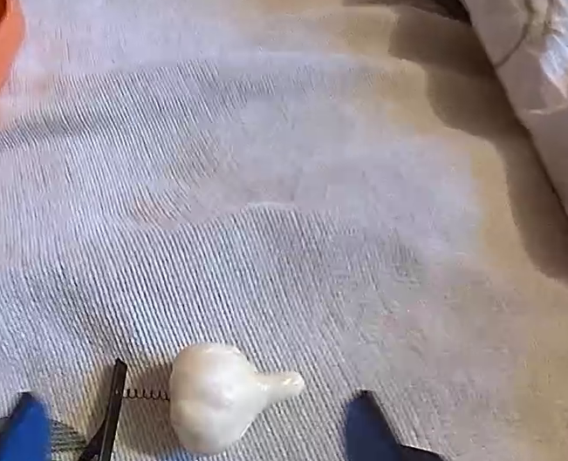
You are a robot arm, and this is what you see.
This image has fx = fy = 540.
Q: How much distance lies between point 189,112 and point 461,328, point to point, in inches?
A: About 5.9 in
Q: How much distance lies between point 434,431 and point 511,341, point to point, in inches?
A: About 1.8 in
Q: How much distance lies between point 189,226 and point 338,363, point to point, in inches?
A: About 2.8 in
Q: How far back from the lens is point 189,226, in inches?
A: About 7.6 in
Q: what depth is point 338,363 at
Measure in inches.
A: About 6.9 in
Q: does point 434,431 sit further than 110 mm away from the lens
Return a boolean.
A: True
